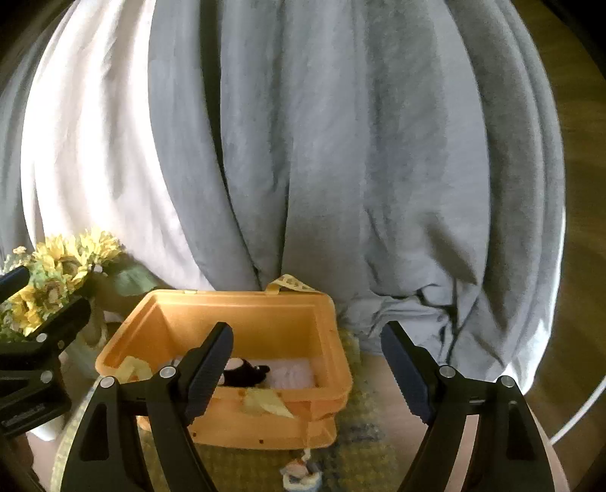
sensor-to-spot at column 452, row 89 distance	0.19 m.
the spot at column 221, row 156 camera distance	0.29 m.
the spot at column 368, row 354 depth (from camera)	0.42 m.
